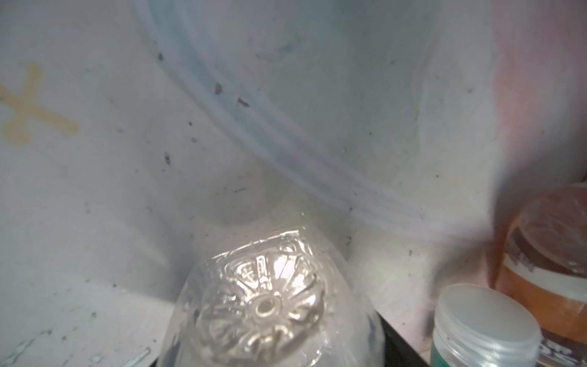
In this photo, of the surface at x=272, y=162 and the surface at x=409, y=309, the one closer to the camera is the surface at x=272, y=162.
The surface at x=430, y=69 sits 8.6 centimeters from the camera.
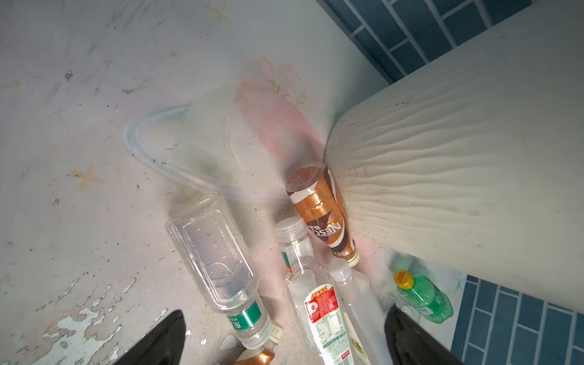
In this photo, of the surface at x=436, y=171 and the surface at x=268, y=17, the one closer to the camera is the surface at x=436, y=171.
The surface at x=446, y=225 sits 17.8 centimeters from the camera.
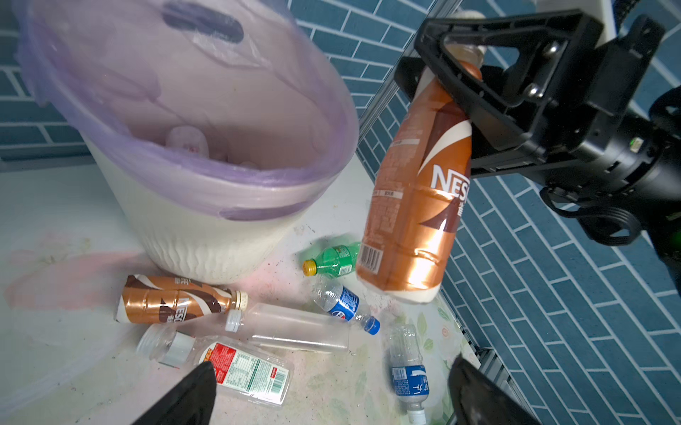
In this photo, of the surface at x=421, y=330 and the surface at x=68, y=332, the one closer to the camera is the surface at x=68, y=332.
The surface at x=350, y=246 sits 51.9 centimeters from the camera.
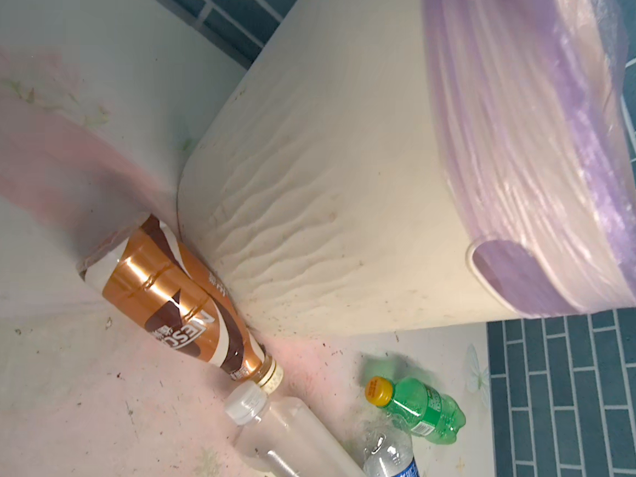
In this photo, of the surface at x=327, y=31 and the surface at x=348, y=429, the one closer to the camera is the surface at x=327, y=31.
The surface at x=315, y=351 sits 40.5 centimeters from the camera.
